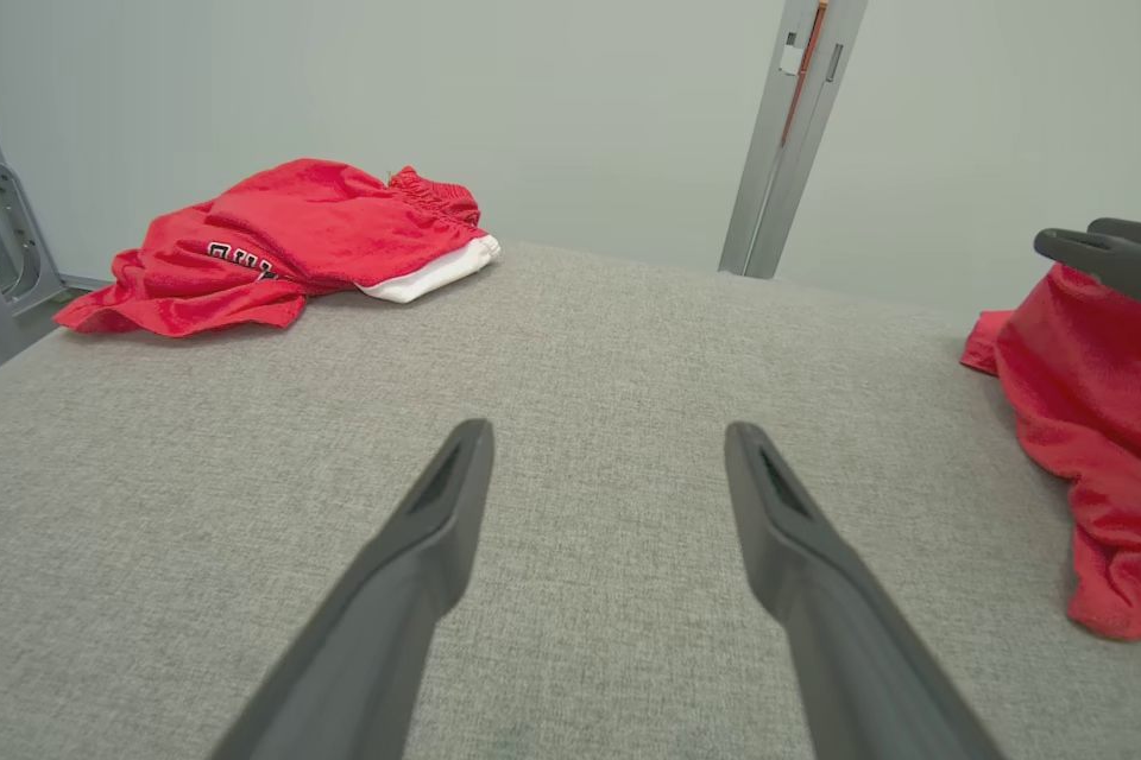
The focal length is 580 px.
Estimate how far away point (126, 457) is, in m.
0.216
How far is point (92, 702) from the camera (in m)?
0.150
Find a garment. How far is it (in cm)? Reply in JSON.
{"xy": [314, 229], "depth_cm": 31.4}
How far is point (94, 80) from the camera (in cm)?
67.5
